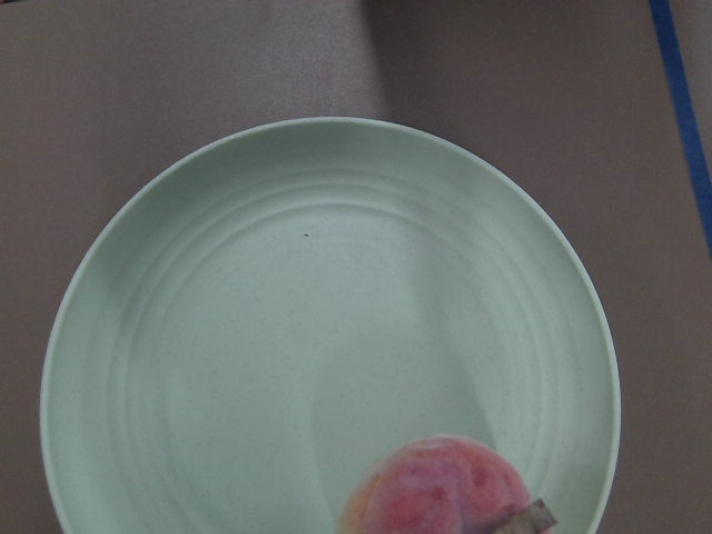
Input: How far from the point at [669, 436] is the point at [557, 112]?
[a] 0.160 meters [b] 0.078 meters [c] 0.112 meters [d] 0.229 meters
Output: [a]
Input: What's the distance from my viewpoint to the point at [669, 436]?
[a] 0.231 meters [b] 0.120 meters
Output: [a]
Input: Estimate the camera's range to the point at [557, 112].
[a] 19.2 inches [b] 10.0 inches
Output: [b]
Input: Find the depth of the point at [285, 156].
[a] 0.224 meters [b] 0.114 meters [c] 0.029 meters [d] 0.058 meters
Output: [a]
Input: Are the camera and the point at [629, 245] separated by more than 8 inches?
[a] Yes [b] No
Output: [a]
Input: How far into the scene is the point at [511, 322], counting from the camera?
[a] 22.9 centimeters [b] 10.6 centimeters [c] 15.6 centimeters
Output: [a]
